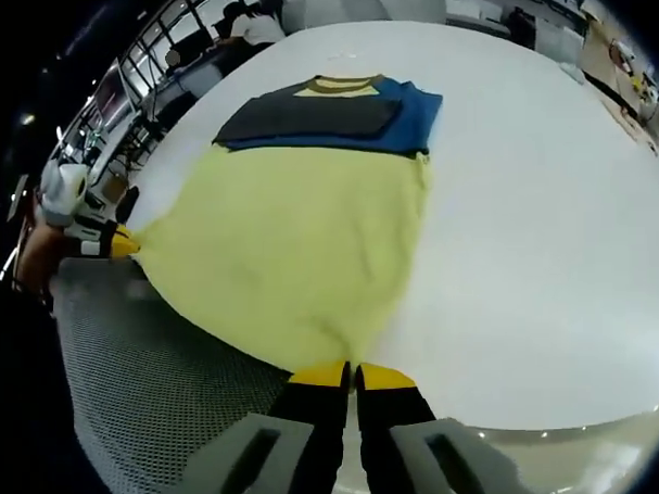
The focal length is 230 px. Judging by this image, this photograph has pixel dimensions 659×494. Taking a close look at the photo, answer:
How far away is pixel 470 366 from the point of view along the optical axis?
0.130 meters

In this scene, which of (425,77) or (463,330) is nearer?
(463,330)

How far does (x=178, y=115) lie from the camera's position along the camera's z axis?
5.862 ft

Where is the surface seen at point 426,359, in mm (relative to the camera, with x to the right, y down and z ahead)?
(70, 83, 142)

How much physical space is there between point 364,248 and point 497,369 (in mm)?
151

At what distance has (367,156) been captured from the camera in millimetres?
234

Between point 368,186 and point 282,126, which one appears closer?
point 368,186

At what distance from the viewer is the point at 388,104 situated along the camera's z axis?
26.4cm

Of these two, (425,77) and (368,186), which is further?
(425,77)

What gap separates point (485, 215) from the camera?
174 millimetres

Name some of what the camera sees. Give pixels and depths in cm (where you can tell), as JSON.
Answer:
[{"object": "garment", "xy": [302, 237], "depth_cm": 20.6}, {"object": "mesh", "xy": [162, 397]}]

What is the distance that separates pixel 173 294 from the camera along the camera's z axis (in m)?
0.209

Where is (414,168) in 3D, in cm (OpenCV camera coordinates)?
(8.5, -8.1, 21.3)

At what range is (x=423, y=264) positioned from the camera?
17.3cm

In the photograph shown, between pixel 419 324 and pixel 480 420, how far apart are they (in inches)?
3.90

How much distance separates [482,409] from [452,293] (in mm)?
100

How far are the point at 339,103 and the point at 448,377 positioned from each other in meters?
0.353

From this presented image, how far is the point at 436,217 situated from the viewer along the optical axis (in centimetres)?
18.6
